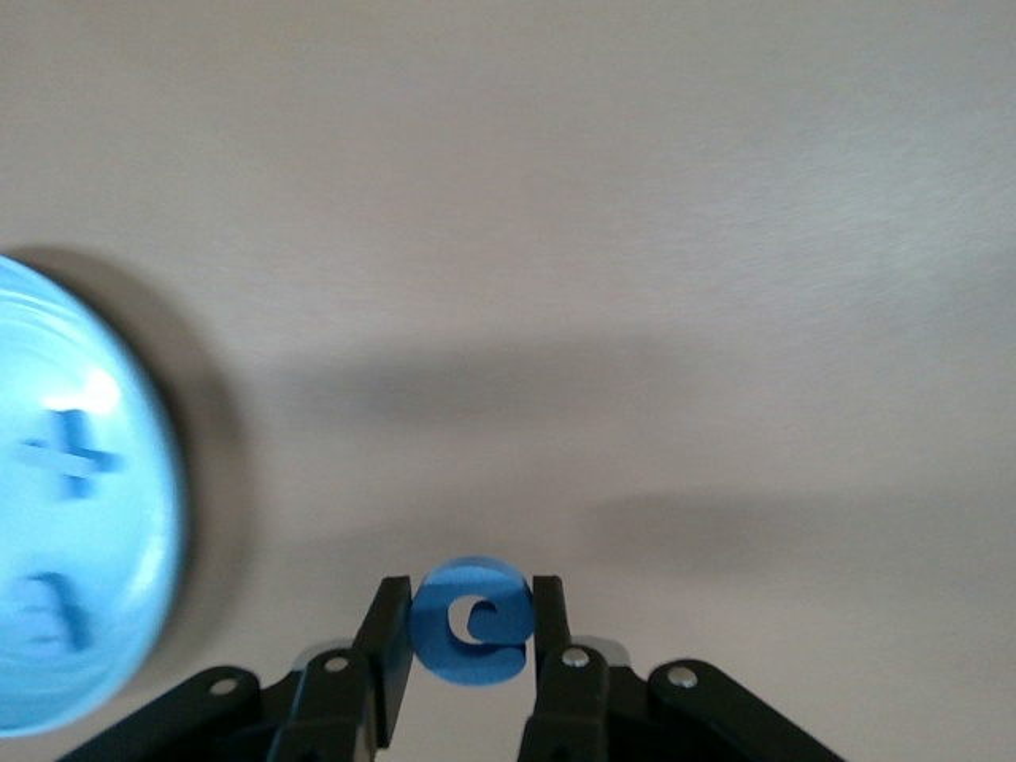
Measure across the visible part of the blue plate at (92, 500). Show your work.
Actual span ~ 15.3 cm
Edge pixels: (93, 313), (93, 708)
Span in pixels = 708 - 313 = 395 px
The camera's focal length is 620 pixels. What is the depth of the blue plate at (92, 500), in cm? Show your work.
Distance from the camera = focal length * actual span / span in pixels = 620 * 15.3 / 395 = 24.0 cm
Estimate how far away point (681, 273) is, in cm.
20.1
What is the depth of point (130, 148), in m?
0.229
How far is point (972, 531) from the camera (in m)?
0.194
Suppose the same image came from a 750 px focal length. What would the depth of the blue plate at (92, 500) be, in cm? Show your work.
Distance from the camera = focal length * actual span / span in pixels = 750 * 15.3 / 395 = 29.1 cm
